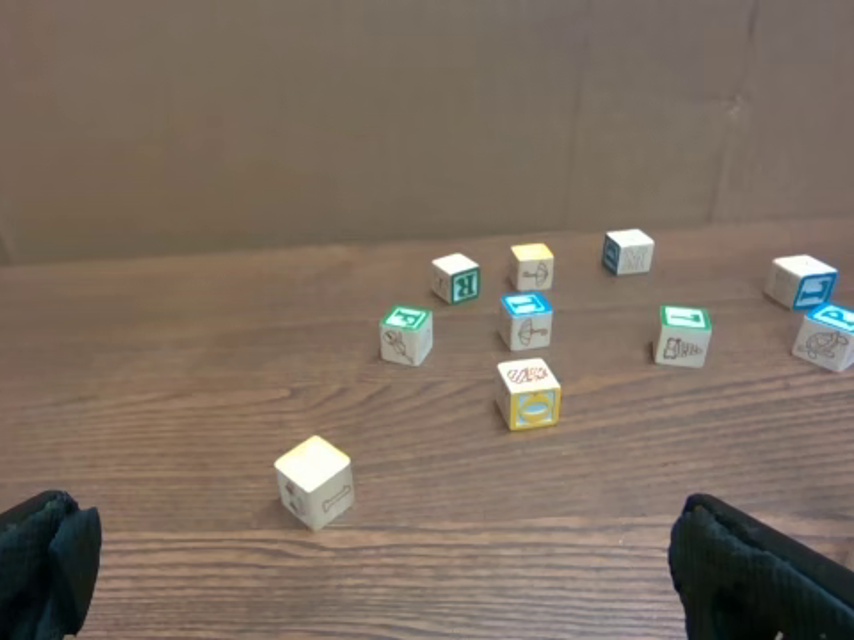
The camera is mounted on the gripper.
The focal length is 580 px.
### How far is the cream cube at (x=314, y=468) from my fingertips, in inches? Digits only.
8.2

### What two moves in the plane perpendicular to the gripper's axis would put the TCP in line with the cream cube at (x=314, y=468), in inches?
1.0 left; 4.9 down

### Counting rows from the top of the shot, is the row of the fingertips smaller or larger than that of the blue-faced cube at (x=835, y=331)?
Larger

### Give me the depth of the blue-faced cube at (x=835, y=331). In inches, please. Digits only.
14.5

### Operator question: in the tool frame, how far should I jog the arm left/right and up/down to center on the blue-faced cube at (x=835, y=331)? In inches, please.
11.9 right; 3.7 down

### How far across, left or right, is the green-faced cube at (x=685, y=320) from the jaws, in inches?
8.5 right

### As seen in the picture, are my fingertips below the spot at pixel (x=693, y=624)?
No

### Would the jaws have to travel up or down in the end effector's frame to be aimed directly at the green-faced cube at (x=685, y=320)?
down

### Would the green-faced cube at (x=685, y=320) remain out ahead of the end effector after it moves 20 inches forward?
No

